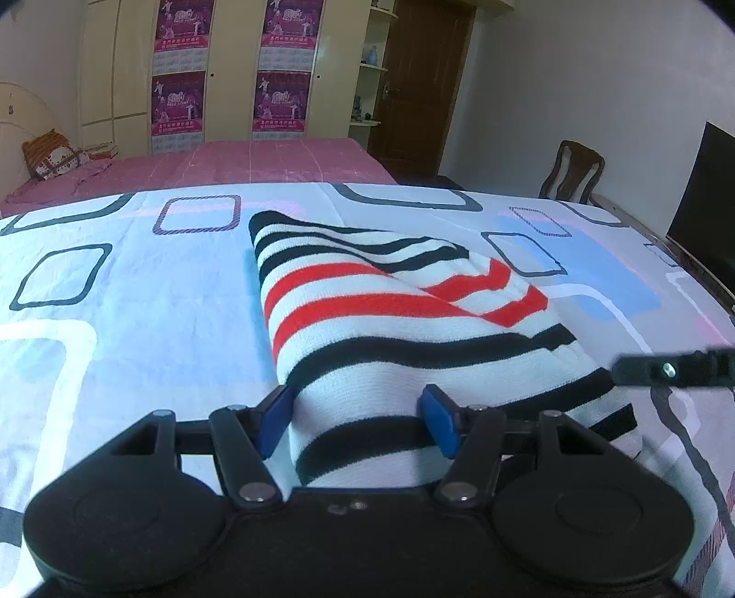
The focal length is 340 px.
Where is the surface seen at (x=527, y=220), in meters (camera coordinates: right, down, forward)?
(0.295, -0.163, 0.542)

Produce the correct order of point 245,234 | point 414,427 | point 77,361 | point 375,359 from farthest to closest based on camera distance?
point 245,234 > point 77,361 > point 375,359 > point 414,427

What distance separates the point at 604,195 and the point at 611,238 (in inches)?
63.26

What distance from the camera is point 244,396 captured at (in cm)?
18.9

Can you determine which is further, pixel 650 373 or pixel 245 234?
pixel 245 234

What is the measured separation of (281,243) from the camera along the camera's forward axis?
25.0 cm

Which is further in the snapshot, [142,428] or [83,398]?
[83,398]

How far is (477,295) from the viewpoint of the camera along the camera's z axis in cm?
23.7

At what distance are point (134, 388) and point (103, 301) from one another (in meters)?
0.110

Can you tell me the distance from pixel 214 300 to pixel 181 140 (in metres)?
2.305

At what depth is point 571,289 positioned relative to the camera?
14.76 inches

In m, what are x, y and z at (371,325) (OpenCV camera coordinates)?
(0.006, 0.007, 0.169)

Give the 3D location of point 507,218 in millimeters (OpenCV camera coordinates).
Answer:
(249, -158, 526)

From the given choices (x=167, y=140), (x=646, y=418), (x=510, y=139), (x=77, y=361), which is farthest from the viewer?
(x=510, y=139)

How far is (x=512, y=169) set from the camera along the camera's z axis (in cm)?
243.0

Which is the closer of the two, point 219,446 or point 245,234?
point 219,446

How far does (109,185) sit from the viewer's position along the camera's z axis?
112.1 cm

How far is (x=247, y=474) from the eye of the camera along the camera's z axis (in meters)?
0.064

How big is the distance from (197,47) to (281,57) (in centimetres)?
58.8

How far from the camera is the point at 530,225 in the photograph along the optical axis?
1.733ft

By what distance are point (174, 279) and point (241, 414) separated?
21.8cm

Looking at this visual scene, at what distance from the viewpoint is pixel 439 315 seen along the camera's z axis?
7.49 inches

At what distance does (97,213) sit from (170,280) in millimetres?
234
